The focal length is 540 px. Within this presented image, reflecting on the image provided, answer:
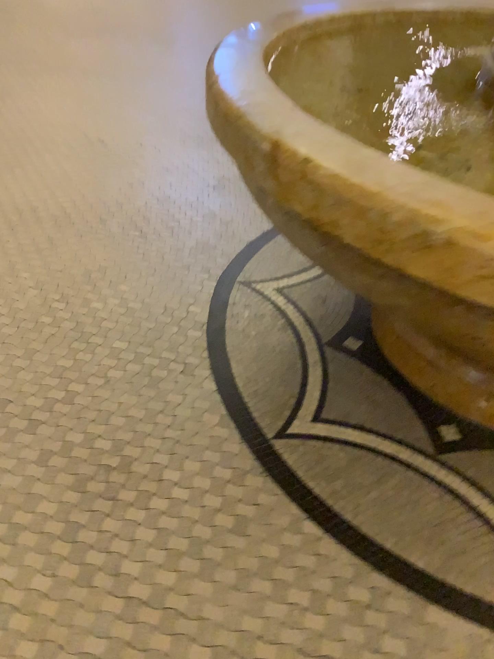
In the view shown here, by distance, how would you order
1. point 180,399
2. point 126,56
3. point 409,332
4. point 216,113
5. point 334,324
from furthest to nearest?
point 126,56 > point 334,324 > point 409,332 > point 180,399 > point 216,113

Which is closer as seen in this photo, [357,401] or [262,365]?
[357,401]

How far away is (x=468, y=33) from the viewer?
1983 millimetres

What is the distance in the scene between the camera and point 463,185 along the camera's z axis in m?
1.66

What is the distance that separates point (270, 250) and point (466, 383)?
908mm

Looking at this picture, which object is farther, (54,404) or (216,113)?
(54,404)

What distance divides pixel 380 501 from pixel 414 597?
217mm

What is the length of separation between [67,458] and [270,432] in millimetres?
512

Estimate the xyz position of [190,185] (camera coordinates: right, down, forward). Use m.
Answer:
(-0.25, -0.63, 2.49)

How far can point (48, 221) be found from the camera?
7.23 feet

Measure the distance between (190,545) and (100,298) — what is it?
935mm

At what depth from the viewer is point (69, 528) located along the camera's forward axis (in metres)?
1.20

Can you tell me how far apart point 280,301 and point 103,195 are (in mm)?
1037

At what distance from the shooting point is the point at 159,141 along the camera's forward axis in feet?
9.47

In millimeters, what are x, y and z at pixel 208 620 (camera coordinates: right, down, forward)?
(-73, 579, 1057)

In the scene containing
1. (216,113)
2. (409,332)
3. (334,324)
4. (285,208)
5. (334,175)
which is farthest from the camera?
(334,324)

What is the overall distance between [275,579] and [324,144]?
858mm

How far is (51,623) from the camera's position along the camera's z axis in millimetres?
1049

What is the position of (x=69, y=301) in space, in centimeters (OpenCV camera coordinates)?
(-59, -7, 181)

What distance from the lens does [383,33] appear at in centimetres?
188

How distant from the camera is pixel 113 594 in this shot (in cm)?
109

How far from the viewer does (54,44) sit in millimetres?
4297

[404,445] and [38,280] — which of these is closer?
[404,445]
